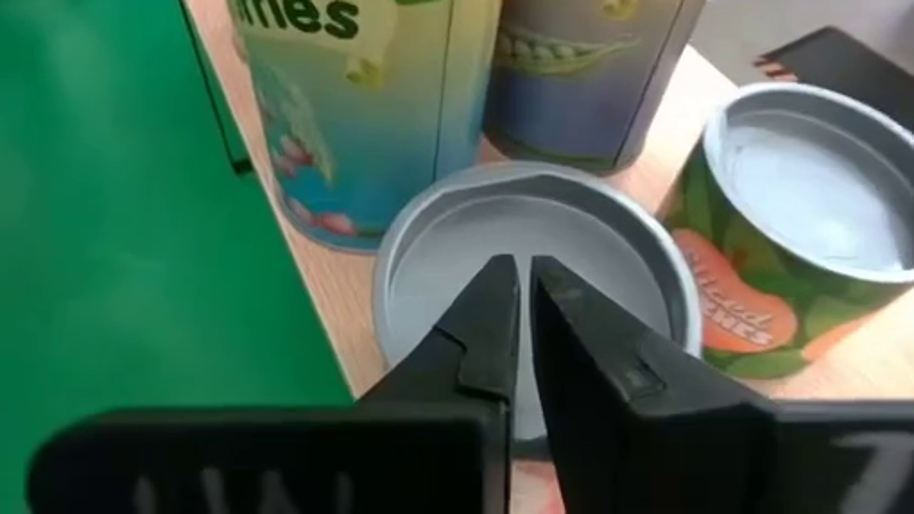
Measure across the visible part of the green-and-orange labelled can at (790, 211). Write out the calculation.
Physical size ≈ 6.1 cm
Edge pixels: (721, 109), (864, 319)
Size in the image = sqrt((864 - 721)^2 + (319 - 109)^2) = 254 px
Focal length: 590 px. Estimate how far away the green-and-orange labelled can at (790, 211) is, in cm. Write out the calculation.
Depth = focal length * physical size / size in the image = 590 * 6.1 / 254 = 14.2 cm
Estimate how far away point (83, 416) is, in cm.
29.2
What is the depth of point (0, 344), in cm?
31.1
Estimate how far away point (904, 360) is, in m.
0.180
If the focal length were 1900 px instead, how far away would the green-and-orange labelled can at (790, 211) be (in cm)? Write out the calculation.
Depth = focal length * physical size / size in the image = 1900 * 6.1 / 254 = 45.6 cm
